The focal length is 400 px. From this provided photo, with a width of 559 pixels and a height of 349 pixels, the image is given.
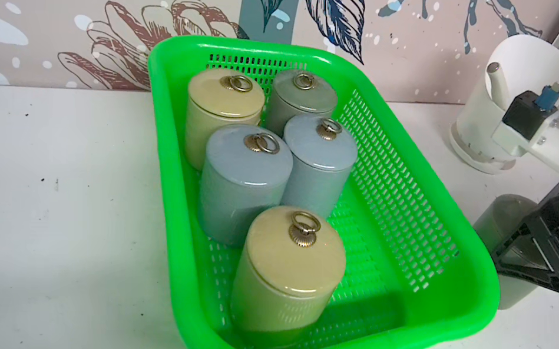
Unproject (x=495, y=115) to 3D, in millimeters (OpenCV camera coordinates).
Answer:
(317, -82, 544)

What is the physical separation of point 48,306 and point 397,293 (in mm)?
306

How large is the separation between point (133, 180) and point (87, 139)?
75 mm

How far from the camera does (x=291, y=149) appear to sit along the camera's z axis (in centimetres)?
38.9

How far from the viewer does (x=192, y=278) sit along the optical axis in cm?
26.4

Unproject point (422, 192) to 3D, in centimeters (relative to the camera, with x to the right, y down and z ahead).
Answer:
(14.7, 1.7, 39.4)

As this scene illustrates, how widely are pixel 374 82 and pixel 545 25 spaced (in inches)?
15.84

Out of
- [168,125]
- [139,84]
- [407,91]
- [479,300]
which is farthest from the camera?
[407,91]

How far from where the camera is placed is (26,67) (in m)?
0.519

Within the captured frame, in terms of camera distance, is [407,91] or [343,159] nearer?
[343,159]

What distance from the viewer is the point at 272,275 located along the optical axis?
0.281 m

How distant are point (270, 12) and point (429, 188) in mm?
337

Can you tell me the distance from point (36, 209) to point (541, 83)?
0.673 metres

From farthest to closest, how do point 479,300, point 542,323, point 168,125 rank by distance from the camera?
point 542,323 > point 168,125 > point 479,300

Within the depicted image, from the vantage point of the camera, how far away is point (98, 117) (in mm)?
483

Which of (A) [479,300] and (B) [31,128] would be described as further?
(B) [31,128]

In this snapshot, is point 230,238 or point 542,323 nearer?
point 230,238

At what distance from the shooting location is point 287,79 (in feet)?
1.510

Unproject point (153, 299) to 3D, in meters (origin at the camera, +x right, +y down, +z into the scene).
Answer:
(-0.103, 0.097, 0.352)

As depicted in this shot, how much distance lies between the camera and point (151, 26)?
1.745 ft

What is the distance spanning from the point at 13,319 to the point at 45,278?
0.034 metres

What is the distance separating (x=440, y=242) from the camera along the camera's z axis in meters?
0.369

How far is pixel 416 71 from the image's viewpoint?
71.9 centimetres
